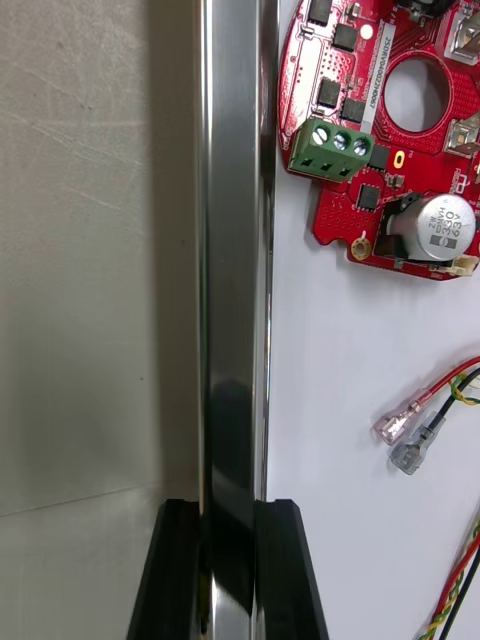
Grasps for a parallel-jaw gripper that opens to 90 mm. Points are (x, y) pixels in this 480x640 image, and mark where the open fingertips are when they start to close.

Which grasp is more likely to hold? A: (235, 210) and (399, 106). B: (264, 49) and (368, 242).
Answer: A

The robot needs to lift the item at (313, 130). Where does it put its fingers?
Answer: [[304, 215], [339, 90]]

